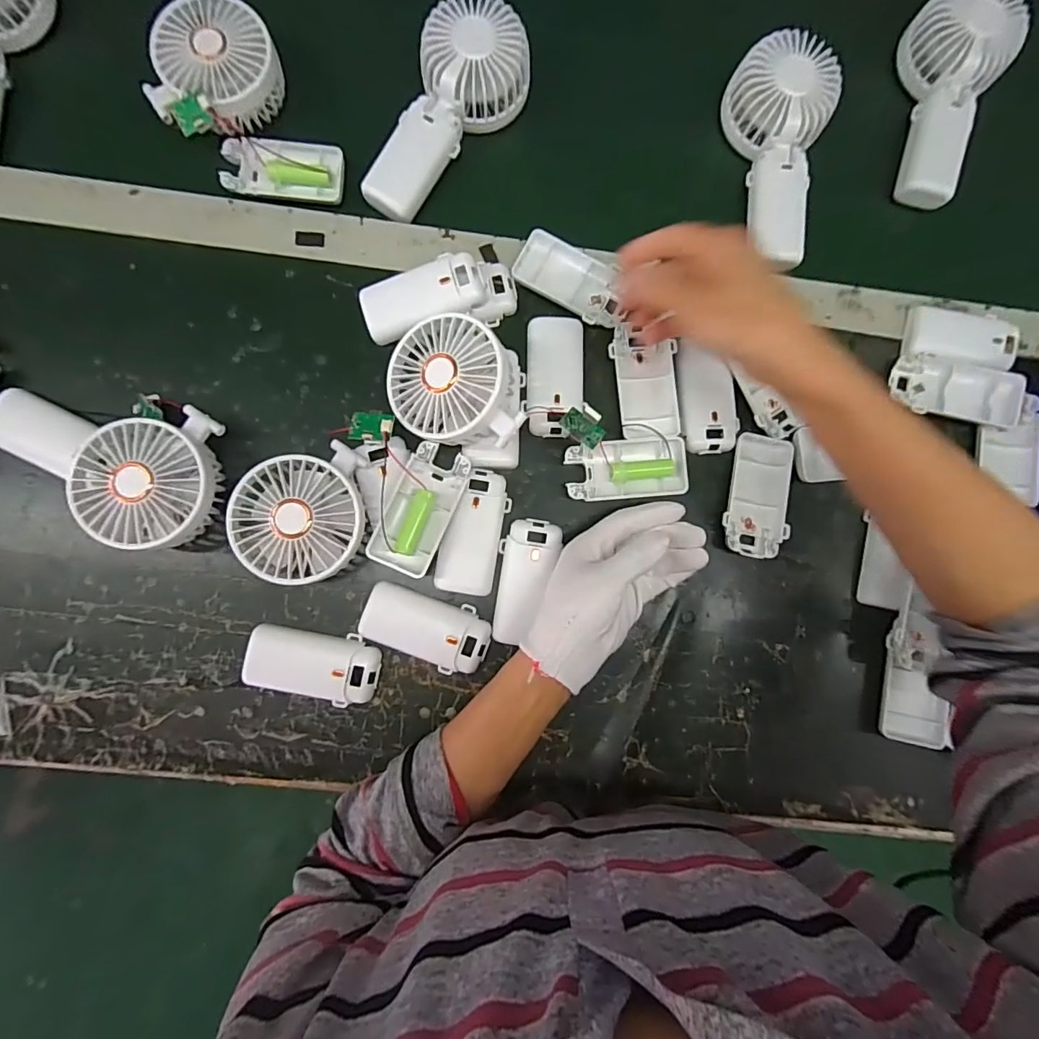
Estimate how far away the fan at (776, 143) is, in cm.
41.9
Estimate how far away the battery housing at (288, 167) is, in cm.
40.1
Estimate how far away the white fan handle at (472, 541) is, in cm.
37.7
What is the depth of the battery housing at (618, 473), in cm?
38.6
